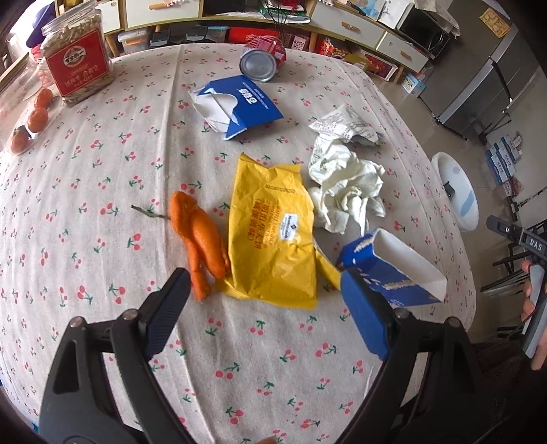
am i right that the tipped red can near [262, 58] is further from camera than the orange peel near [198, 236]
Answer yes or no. yes
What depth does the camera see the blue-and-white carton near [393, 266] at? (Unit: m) 0.115
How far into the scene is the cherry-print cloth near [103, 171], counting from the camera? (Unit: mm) 155
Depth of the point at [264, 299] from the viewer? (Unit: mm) 137
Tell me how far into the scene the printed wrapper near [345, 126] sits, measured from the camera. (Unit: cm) 20.9
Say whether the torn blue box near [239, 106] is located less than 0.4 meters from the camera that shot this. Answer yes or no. yes
